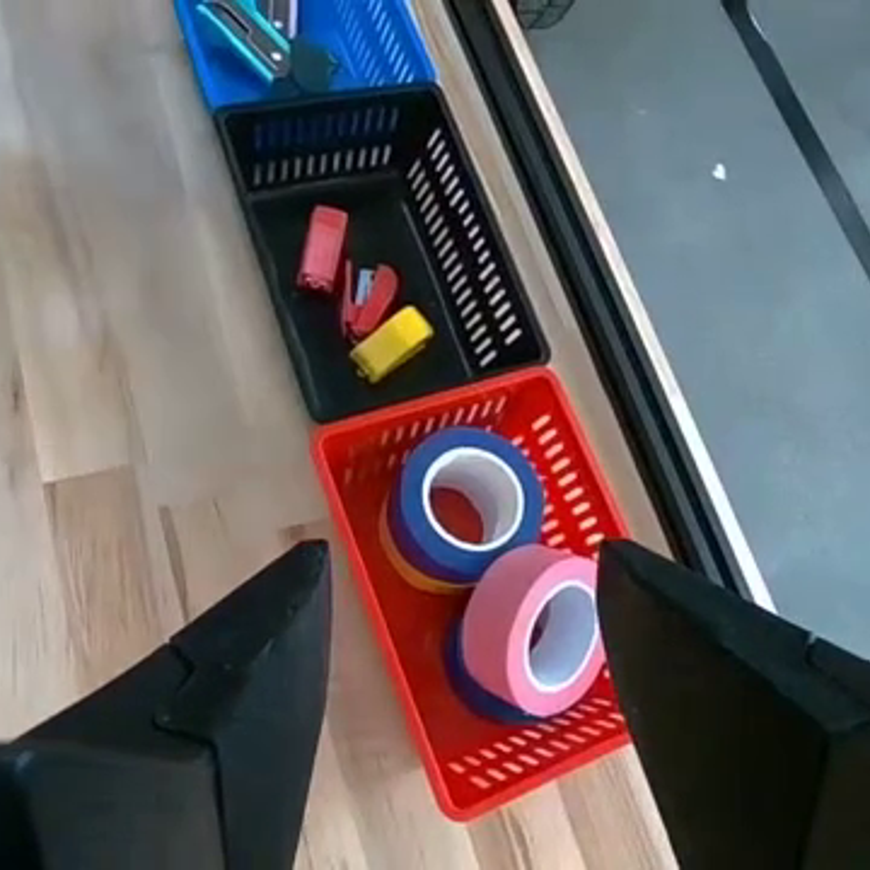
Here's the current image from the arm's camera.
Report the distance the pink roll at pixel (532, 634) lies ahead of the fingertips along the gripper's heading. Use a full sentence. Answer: In the pointing direction, the distance still to close between the jaws and the pink roll at pixel (532, 634) is 16.1 centimeters.
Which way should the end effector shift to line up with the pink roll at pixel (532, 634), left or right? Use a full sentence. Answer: For alignment with the pink roll at pixel (532, 634), the direction of travel is right.
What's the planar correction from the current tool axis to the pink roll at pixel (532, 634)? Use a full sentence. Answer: The in-plane displacement from the gripper axis to the pink roll at pixel (532, 634) amounts to 4.2 centimeters to the right and 12.3 centimeters down.
